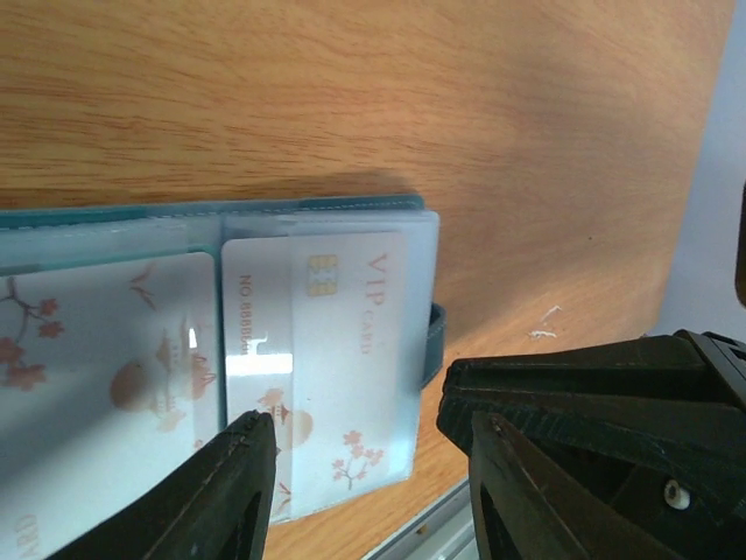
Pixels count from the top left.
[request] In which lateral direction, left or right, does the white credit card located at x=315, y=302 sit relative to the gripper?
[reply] left
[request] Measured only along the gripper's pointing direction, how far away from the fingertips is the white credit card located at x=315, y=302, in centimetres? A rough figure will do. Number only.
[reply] 4
